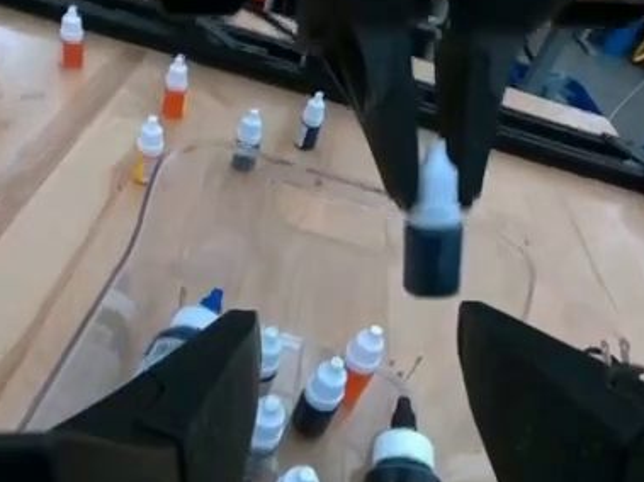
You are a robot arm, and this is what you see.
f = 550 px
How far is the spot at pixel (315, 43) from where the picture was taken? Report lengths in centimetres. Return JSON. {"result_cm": 19}
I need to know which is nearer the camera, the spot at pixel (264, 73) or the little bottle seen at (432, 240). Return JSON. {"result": "little bottle seen at (432, 240)"}
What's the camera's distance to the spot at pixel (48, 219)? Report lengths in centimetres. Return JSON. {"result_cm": 32}
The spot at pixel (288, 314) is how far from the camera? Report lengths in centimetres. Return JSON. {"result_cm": 32}
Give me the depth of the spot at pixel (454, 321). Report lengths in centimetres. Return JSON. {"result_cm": 36}
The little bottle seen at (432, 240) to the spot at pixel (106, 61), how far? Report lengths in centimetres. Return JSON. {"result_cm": 41}
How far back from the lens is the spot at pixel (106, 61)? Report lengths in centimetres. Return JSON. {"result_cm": 47}
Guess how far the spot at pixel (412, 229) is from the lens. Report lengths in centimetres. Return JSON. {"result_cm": 17}
